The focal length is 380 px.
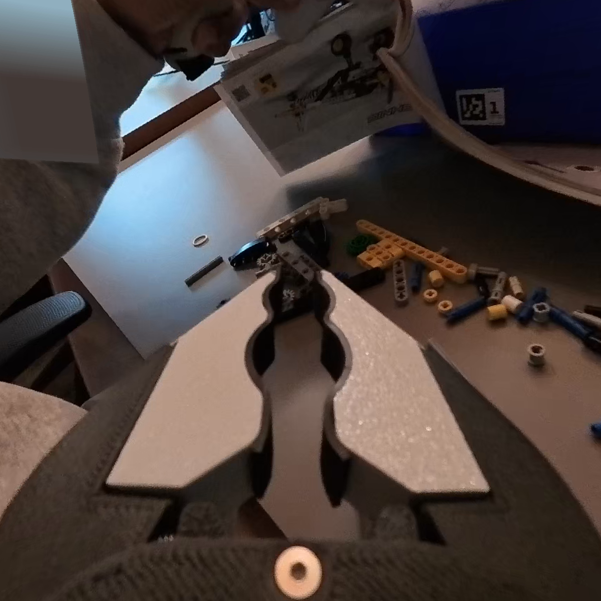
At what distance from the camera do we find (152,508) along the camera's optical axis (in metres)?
0.06

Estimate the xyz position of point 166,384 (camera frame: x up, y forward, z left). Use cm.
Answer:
(-1.8, 8.3, 2.9)

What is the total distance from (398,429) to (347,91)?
31.5cm

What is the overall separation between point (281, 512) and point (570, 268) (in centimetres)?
19.8

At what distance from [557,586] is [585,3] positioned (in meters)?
0.31

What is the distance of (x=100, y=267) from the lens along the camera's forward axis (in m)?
0.43

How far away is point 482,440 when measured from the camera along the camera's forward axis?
7.1 centimetres

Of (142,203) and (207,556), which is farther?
(142,203)

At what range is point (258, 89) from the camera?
0.31 metres

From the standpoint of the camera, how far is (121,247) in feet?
1.46

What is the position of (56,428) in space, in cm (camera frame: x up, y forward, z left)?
(-7.1, 21.0, 13.4)

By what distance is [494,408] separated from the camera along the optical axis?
0.255ft

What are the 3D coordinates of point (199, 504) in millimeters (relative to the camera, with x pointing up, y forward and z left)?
(-32, 60, 16)

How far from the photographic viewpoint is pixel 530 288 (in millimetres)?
212

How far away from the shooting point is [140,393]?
0.266 ft

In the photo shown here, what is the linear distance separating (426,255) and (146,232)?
336mm

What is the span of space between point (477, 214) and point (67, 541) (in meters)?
0.28

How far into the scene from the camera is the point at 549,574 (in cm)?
5.3

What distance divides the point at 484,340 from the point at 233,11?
0.859 feet
